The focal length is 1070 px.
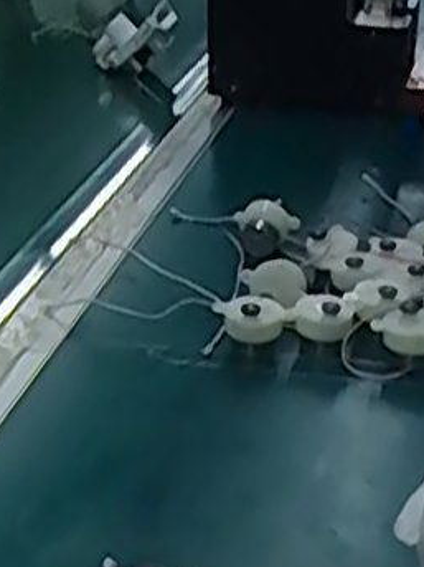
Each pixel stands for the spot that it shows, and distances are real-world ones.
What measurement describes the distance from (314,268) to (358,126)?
32.3cm

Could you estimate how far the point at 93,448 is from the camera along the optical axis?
1.695 feet

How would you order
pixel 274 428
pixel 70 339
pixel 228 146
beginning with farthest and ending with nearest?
1. pixel 228 146
2. pixel 70 339
3. pixel 274 428

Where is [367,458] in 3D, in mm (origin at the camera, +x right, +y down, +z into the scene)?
(74, 84, 503)

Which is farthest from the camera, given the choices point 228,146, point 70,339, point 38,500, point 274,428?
point 228,146

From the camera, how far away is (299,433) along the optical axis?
534 millimetres

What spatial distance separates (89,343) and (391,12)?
49.0cm

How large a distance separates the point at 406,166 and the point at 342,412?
0.433 m

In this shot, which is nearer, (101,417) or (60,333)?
(101,417)

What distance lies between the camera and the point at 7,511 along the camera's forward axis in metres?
0.473

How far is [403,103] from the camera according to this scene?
0.924 metres

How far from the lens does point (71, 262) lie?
2.326 ft

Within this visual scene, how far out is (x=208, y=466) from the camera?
1.657 feet

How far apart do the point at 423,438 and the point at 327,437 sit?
0.157ft

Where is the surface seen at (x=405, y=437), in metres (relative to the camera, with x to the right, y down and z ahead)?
(0.095, 0.076, 0.520)

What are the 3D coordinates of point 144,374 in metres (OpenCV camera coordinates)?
(-0.036, 0.050, 0.580)

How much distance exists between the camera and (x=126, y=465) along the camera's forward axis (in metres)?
0.504

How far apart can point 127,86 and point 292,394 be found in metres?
0.591

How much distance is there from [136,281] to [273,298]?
12.4cm

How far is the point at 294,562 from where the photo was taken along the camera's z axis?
44.0 cm

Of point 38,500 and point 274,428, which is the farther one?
point 274,428

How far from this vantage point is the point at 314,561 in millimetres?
439

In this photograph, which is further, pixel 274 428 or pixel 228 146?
pixel 228 146
